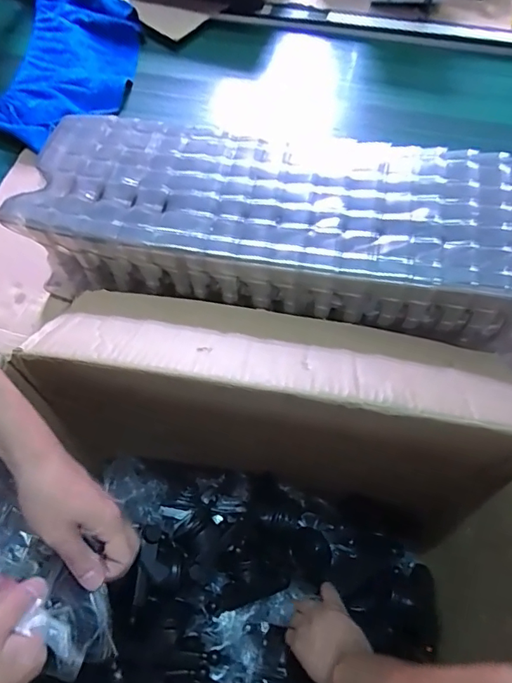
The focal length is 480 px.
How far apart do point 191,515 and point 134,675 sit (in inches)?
7.98

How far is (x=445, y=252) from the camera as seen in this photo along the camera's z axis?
47.4cm

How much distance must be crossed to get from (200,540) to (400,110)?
0.69 m

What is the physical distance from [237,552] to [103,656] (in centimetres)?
25.6

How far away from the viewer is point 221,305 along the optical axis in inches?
21.02

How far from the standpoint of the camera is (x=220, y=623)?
54.4 centimetres

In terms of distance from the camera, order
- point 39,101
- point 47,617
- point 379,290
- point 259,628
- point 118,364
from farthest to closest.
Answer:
point 39,101
point 259,628
point 379,290
point 118,364
point 47,617

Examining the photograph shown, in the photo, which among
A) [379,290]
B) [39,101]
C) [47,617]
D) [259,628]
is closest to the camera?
[47,617]

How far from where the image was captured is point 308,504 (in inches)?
25.65

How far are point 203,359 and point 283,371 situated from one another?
0.07 metres

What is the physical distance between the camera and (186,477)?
65.5 centimetres

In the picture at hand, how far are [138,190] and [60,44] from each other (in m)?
0.48

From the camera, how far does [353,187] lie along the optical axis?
1.709ft

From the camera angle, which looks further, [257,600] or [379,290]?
[257,600]

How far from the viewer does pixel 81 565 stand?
345 millimetres

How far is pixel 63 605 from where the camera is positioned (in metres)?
0.32

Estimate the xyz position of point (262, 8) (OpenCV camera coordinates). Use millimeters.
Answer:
(4, -543, 902)

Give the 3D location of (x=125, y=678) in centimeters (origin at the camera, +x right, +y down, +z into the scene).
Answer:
(-14.2, 36.6, 45.9)

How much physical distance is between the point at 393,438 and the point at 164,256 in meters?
0.28

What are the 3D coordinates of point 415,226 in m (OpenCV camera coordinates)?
(0.149, -0.103, 0.488)

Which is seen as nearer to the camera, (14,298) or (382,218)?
(382,218)

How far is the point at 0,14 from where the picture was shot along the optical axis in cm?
88.1

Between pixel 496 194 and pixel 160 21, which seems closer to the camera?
pixel 496 194
